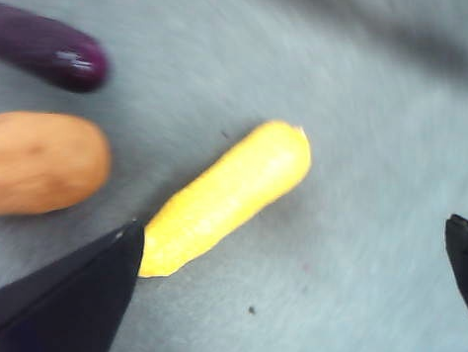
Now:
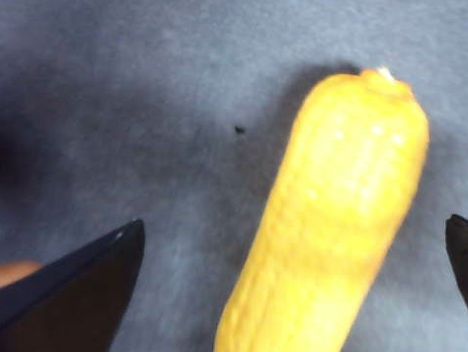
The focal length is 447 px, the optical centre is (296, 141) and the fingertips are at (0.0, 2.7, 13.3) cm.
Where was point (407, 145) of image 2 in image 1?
[303, 153]
